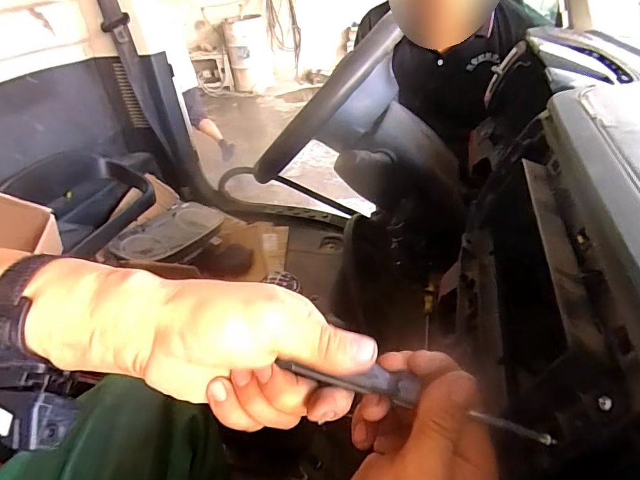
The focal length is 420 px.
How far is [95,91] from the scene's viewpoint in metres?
1.066

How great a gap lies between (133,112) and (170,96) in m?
0.118

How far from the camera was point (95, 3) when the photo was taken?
0.943 metres

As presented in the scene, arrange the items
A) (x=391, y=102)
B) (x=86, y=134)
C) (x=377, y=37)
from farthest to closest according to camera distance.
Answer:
(x=86, y=134), (x=391, y=102), (x=377, y=37)

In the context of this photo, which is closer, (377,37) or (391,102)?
(377,37)

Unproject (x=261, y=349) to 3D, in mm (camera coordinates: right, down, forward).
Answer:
(-30, 56, 215)

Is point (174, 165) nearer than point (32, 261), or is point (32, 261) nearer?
point (32, 261)

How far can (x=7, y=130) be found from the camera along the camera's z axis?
36.12 inches

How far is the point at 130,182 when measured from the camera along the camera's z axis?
3.424 ft

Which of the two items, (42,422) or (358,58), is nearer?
(42,422)

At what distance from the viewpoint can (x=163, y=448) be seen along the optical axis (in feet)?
1.328

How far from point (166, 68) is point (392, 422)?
1.028 meters

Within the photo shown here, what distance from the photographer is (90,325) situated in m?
0.240

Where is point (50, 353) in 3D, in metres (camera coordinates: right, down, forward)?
(-0.157, 0.066, 0.249)

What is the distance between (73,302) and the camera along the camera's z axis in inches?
9.59

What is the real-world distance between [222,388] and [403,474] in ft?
0.350

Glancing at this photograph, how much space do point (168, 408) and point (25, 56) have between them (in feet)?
3.010

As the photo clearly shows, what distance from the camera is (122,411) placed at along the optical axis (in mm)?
421

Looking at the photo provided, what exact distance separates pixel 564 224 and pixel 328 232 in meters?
0.853

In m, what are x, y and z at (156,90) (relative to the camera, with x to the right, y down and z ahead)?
(-0.415, -0.380, 1.058)

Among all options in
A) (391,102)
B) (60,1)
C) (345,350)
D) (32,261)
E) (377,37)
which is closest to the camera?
(345,350)

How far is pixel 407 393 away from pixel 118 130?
114.8 centimetres

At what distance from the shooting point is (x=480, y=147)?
0.829 meters
